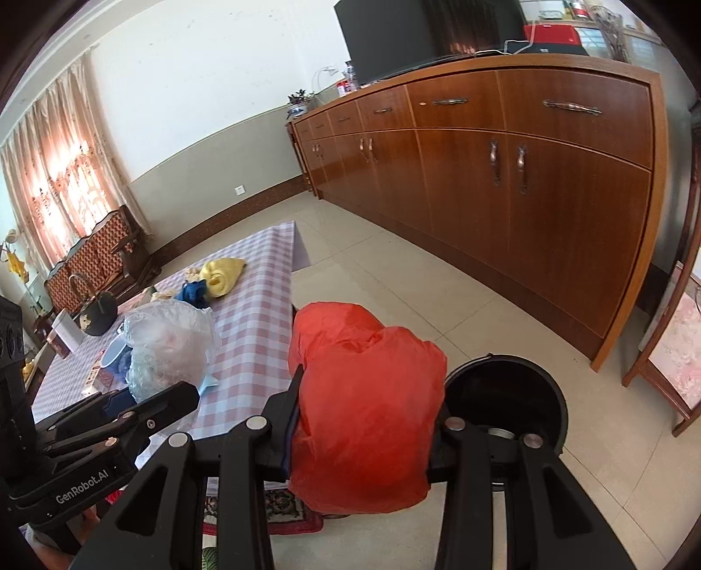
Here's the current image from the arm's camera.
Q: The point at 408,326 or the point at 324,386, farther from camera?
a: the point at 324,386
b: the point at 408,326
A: b
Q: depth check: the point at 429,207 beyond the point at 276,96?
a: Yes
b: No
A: b
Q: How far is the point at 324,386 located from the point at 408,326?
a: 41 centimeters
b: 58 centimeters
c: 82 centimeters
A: c
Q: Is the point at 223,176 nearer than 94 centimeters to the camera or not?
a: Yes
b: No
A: b
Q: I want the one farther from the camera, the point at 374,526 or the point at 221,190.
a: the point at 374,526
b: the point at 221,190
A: b
